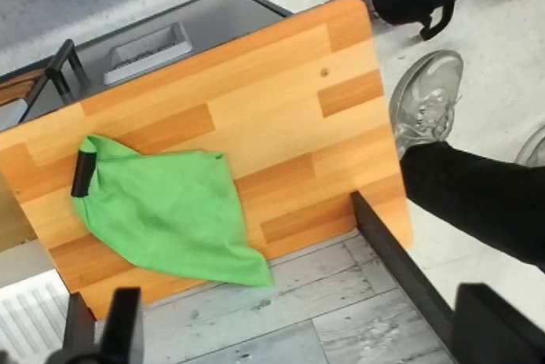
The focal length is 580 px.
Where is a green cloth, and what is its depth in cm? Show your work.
Pixel: (159, 207)
Endpoints: (167, 273), (185, 152)
Size in the image = sqrt((185 - 167)^2 + (273 - 152)^2) = 122 px
Real size ≈ 12.5 cm
Distance from the camera = focal length * real size / size in the image = 580 * 12.5 / 122 = 59.4 cm
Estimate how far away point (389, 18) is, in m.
0.963
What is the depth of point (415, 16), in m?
0.963
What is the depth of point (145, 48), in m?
0.757
